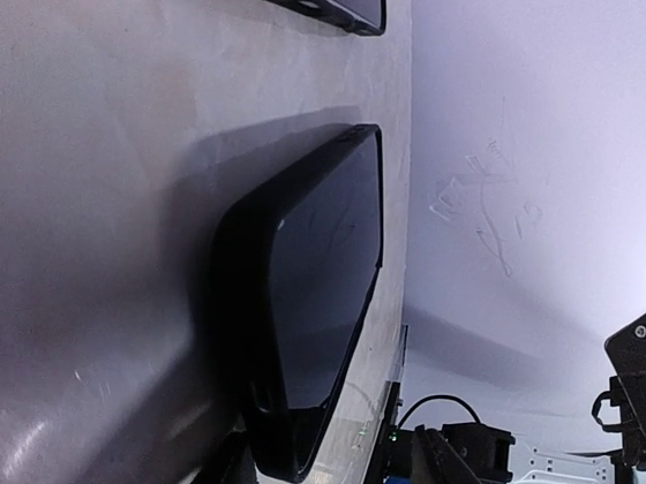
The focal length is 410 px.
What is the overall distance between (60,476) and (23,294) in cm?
2.8

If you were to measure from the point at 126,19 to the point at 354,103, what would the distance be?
5.74 inches

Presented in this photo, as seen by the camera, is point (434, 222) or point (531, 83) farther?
point (434, 222)

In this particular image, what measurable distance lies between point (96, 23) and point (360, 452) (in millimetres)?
363

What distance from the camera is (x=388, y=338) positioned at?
0.40 metres

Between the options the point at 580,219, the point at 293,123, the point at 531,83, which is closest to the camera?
the point at 293,123

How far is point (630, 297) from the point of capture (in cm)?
48.2

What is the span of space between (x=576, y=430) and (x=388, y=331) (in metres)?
0.51

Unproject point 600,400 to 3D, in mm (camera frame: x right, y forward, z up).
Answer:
(228, 264, -130)

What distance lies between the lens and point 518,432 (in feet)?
2.06

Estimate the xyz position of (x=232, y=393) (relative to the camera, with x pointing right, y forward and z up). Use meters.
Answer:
(-0.023, 0.097, -0.038)

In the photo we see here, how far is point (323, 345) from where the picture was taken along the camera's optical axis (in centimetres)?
11.0

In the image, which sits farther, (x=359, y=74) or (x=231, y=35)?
(x=359, y=74)

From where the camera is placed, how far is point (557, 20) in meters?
0.39

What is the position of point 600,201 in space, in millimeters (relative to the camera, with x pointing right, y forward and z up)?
(369, 455, 56)

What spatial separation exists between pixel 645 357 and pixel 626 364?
1.1cm

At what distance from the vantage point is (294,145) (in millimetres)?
121

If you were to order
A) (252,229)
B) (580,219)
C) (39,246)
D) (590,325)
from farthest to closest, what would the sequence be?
1. (590,325)
2. (580,219)
3. (252,229)
4. (39,246)

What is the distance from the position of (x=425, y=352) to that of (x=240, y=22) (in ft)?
2.02

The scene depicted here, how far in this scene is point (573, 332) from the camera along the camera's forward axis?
53.0 cm

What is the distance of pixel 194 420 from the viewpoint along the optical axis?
3.18 inches

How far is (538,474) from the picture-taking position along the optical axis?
377 millimetres

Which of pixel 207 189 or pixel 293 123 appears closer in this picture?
pixel 207 189
